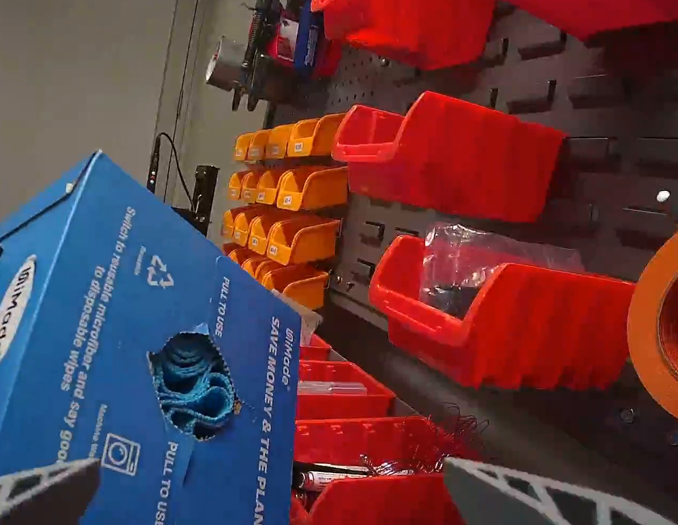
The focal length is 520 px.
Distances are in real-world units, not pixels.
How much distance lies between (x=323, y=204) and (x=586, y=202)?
15.05 inches

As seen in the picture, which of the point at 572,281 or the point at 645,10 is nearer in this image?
the point at 572,281

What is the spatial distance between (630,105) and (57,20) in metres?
2.563

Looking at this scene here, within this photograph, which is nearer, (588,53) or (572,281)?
(572,281)

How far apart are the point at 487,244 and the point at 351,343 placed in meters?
0.362

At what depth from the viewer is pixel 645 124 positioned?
1.224 ft

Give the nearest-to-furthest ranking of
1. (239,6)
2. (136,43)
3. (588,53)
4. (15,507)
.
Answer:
1. (15,507)
2. (588,53)
3. (239,6)
4. (136,43)

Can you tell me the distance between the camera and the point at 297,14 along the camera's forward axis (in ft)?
3.052

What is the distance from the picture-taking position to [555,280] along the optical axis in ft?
0.952

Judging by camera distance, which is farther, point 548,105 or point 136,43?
point 136,43

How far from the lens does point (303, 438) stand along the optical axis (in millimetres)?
421

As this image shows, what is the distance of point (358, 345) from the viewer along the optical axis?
662 mm

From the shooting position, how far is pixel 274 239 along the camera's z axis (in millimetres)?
781

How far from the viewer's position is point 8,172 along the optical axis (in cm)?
221.9

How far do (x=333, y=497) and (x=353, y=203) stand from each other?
0.465 meters

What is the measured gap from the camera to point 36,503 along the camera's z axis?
0.076m

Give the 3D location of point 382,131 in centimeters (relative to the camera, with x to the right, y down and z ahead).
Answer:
(3.7, -11.2, 44.9)

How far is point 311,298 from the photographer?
74.0cm

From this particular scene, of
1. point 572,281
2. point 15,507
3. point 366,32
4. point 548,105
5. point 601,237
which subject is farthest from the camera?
point 366,32

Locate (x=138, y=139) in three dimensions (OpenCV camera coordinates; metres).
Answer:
(-0.963, -0.621, 2.464)

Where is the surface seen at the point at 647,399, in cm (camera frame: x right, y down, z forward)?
(20.6, 8.7, 33.4)

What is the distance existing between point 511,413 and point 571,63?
29.7 cm

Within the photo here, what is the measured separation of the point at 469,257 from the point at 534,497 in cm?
27.2
